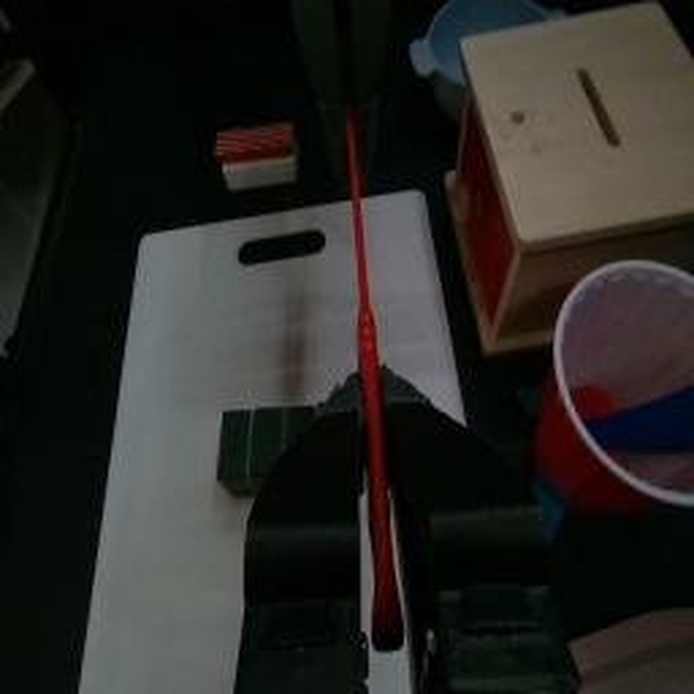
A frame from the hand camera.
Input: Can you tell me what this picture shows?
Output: A dark gripper holds a slender red object over a white cutting board with dark green blocks on it, with a wooden box with a slot, a red-and-white block and a cup nearby on a dark surface.
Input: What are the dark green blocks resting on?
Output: A white cutting board
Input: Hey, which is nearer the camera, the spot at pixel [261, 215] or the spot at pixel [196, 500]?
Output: spot at pixel [196, 500]
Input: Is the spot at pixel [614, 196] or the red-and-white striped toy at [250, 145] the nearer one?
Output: spot at pixel [614, 196]
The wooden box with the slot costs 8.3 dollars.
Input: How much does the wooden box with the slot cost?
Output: It costs 8.3 dollars.
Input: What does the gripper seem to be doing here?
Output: Holding a thin red utensil
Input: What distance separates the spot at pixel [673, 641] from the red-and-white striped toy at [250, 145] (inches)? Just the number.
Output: 17.2
